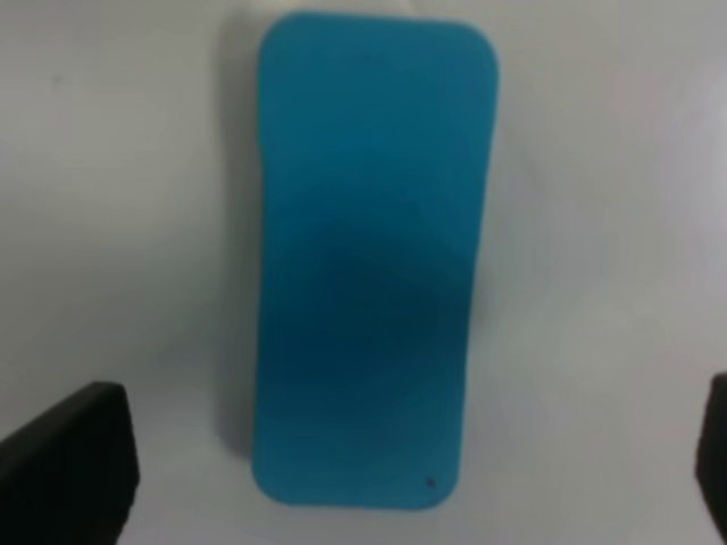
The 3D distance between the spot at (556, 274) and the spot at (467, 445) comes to five centimetres.
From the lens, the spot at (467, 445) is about seventeen centimetres away.
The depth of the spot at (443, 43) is thirteen centimetres.
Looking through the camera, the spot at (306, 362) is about fifteen centimetres away.
